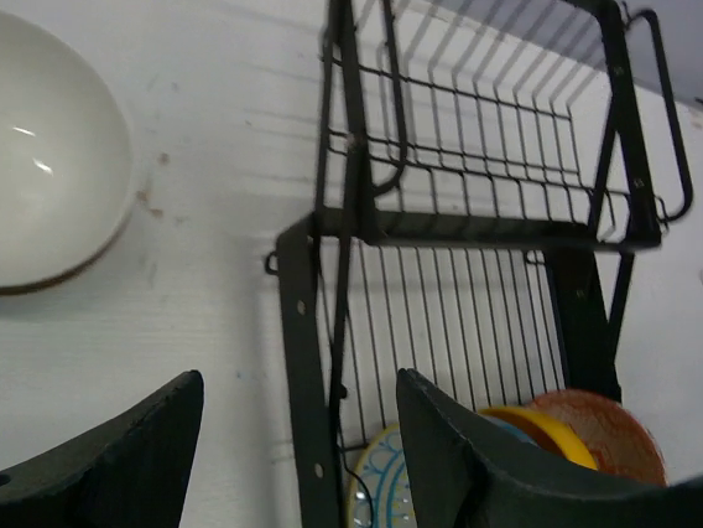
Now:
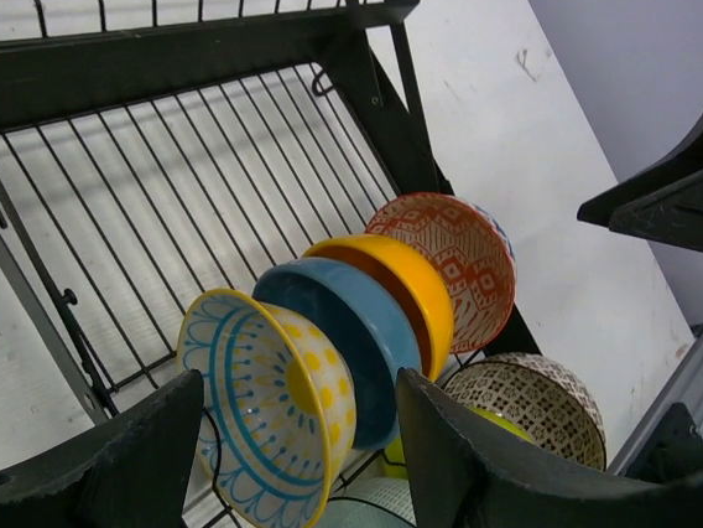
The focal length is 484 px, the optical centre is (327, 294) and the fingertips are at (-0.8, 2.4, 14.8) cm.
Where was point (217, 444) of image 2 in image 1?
out of view
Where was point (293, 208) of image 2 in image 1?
[483, 352]
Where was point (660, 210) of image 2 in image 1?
out of view
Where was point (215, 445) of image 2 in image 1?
out of view
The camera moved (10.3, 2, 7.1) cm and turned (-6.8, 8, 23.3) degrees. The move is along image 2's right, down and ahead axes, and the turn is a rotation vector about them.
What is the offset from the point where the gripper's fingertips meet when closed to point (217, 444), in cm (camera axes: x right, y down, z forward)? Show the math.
Same point in image 1: out of view, so can't triangulate
Estimated depth ≈ 25.7 cm
Right of the camera = (x − centre x) × depth / focal length = (217 − 327) × 25.7 / 484 = -5.8 cm
Down from the camera = (y − centre y) × depth / focal length = (444 − 294) × 25.7 / 484 = 8.0 cm
Offset = (right, down, depth) − fingertips = (-5.8, 8.0, 25.7) − (-0.8, 2.4, 14.8) = (-5.0, 5.6, 10.9) cm
Between the fingers? no
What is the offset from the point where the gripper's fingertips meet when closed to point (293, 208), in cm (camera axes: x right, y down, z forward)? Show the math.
Same point in image 1: (483, 352)
Lens distortion: small
Without the rotation = (483, 352) rotated by (6.8, -8, -23.3) degrees = (411, 244)
Disparity in x = 411 − 293 = 118 px
Pixels from centre = 411 − 327 = 84 px
Depth = (focal length × move right − pixels from centre × move ahead) / disparity = (484 × 10.3 − 84 × 7.1) / 118 = (4985.2 − 596.4) / 118 = 4388.8 / 118 = 37.2 cm
Right of the camera = (x − centre x) × depth / focal length = (293 − 327) × 37.2 / 484 = -2.6 cm
Down from the camera = (y − centre y) × depth / focal length = (208 − 294) × 37.2 / 484 = -6.6 cm
Offset = (right, down, depth) − fingertips = (-2.6, -6.6, 37.2) − (-0.8, 2.4, 14.8) = (-1.8, -9.0, 22.4) cm
Between the fingers? no
